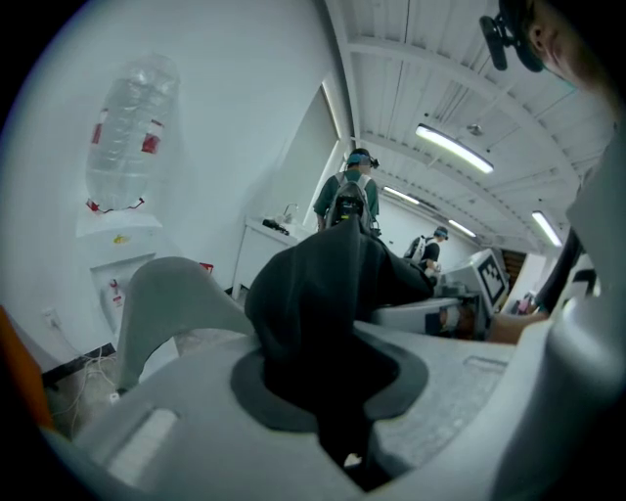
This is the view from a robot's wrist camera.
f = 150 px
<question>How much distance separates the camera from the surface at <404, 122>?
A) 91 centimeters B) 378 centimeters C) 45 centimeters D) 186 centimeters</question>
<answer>D</answer>
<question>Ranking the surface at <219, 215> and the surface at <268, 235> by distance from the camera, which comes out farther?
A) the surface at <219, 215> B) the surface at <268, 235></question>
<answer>B</answer>
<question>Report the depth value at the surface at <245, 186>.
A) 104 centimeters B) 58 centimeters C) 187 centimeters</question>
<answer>A</answer>
